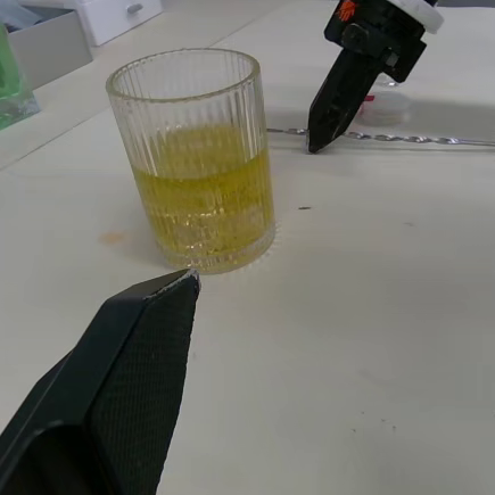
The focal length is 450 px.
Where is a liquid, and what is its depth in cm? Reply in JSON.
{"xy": [209, 205], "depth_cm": 21.4}
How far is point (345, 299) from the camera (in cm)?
21.9
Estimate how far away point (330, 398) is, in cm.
17.7
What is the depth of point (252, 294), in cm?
22.6
